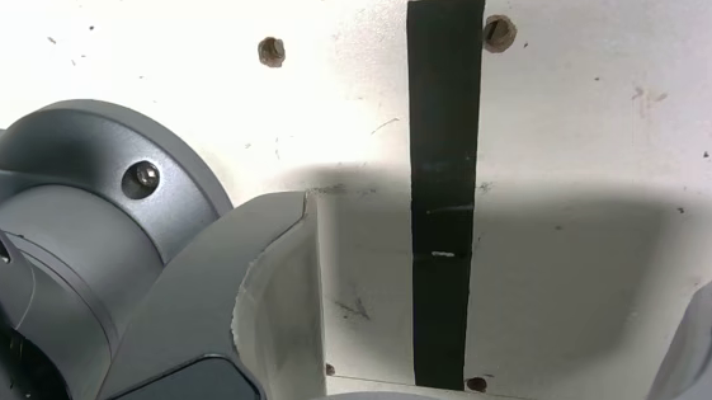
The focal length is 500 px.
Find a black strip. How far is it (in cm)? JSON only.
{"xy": [443, 26], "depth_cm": 13.4}
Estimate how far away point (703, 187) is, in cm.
13.9
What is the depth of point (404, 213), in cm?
16.8
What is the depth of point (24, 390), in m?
0.12
